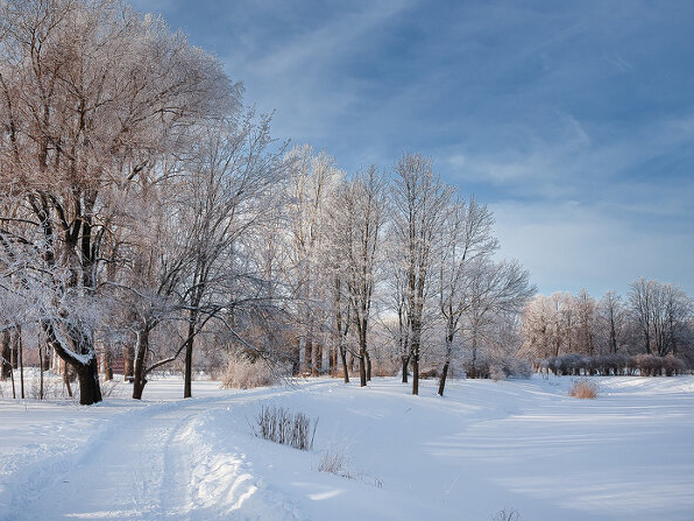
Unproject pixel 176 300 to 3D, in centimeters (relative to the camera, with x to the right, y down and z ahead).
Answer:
(-556, 126, 1710)

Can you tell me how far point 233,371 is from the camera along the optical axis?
1050 inches

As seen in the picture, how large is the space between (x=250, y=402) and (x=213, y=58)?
10.9 meters

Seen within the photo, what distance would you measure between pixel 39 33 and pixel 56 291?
321 inches

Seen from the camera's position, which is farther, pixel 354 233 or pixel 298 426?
pixel 354 233

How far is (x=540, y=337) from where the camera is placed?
7159cm

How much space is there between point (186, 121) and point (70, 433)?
1051cm

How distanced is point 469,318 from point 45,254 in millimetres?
20937

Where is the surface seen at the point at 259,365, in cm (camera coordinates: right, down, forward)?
(-442, 500, 2645)

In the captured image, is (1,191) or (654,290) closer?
(1,191)

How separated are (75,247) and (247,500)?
38.7 feet

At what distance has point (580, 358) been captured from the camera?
56877mm

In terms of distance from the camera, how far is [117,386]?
2568 cm

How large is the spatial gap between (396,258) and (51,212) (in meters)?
16.0

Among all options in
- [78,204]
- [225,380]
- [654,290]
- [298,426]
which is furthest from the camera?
[654,290]

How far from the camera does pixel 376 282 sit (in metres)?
27.6

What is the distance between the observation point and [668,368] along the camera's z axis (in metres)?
54.0

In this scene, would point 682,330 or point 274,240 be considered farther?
point 682,330

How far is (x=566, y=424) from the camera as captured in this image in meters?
20.2

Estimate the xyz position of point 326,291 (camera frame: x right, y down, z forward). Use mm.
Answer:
(-1147, 1406, 25806)

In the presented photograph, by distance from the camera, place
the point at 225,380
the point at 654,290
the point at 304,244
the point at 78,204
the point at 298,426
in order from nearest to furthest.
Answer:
the point at 298,426 → the point at 78,204 → the point at 225,380 → the point at 304,244 → the point at 654,290

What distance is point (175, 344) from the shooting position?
24.3 metres

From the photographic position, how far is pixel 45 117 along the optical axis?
46.4ft
